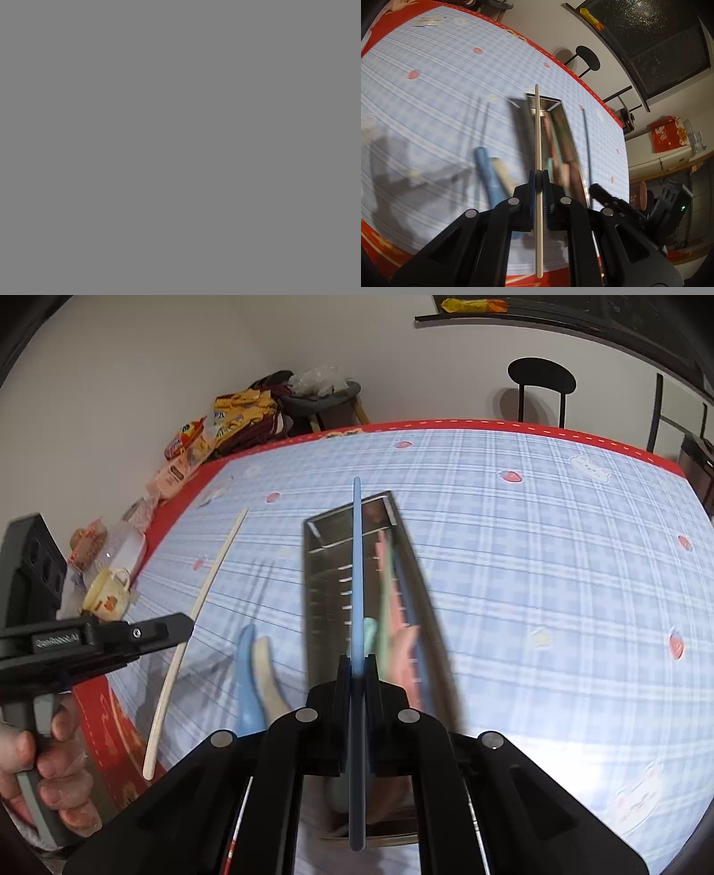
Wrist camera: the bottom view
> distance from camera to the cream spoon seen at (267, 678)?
About 8 in
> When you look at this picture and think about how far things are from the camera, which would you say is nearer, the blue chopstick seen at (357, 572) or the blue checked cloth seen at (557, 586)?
The blue chopstick
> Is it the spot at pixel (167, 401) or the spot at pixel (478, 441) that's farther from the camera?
The spot at pixel (167, 401)
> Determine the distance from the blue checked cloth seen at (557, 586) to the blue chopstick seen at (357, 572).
About 7 in
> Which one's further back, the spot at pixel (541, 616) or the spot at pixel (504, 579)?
The spot at pixel (504, 579)
